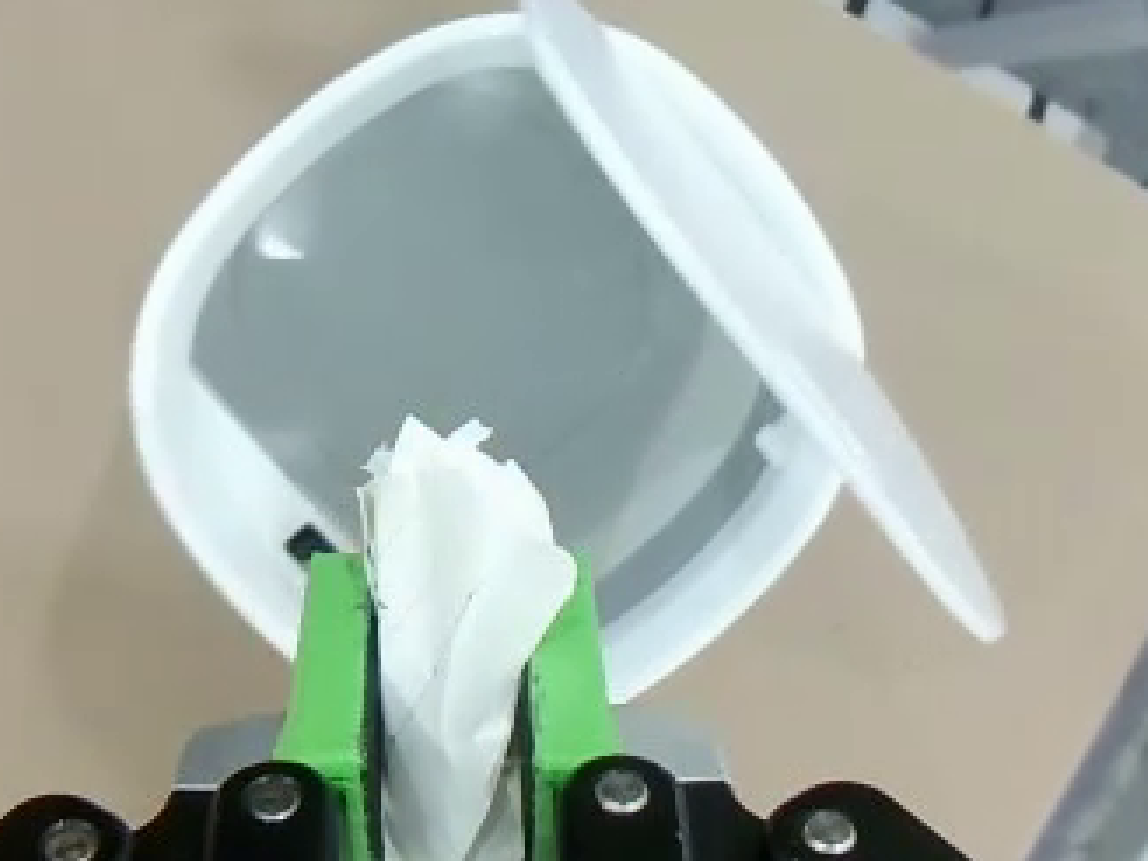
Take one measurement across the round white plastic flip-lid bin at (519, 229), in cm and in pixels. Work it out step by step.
Physical size ≈ 13.5 cm
Edge pixels: (354, 71), (641, 686)
Size in pixels = √((641 − 354)² + (686 − 71)²) = 679 px
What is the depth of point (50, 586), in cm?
35.7
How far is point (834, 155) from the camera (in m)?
0.38
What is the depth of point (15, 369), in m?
0.34
